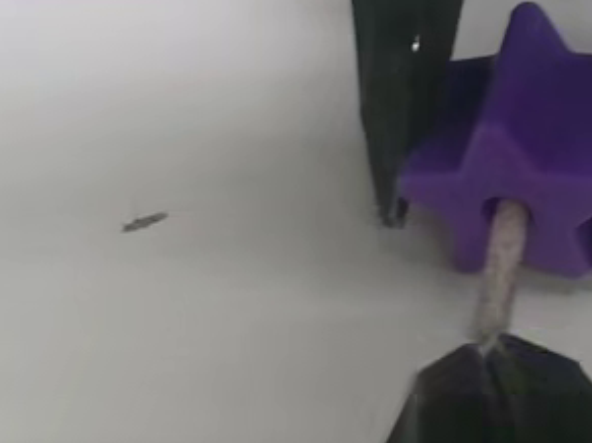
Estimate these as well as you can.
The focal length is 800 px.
- Does the camera see the purple block at x=521, y=155 at a greater distance than the spot at pixel x=552, y=383? (Y/N)
- Y
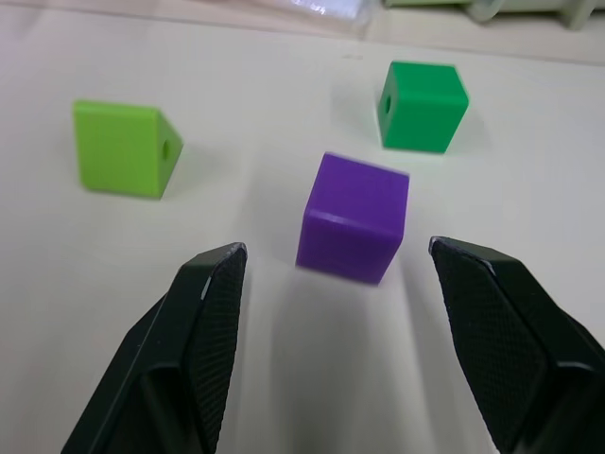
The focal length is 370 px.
- Does the camera see the spot at pixel x=84, y=166 at a greater distance than the purple block at x=354, y=218? (Y/N)
- Y
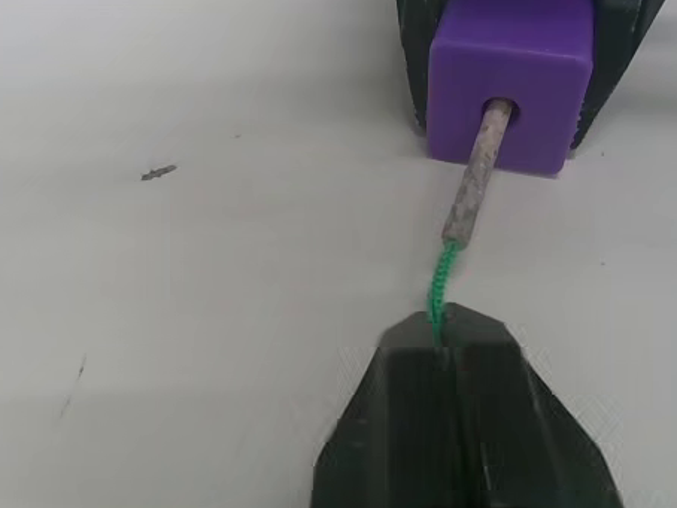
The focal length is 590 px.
- Does the camera see the spot at pixel x=580, y=167 at a greater distance than the spot at pixel x=249, y=353? (Y/N)
- Y
